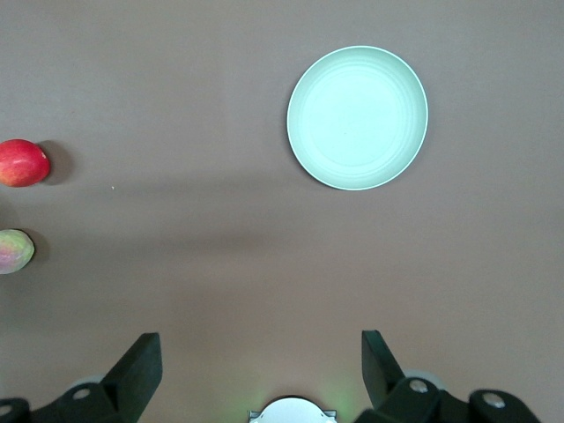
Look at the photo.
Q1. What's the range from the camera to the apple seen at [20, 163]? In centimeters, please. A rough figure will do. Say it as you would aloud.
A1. fifty-three centimetres

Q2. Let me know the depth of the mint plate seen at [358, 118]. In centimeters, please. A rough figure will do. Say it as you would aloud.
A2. fifty-five centimetres

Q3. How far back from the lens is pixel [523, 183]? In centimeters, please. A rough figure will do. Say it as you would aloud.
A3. fifty-seven centimetres

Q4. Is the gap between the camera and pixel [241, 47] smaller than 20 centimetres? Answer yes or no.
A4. no

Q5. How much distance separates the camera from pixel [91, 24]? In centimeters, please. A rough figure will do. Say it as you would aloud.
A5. fifty-four centimetres

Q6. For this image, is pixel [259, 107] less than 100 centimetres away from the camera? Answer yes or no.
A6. yes

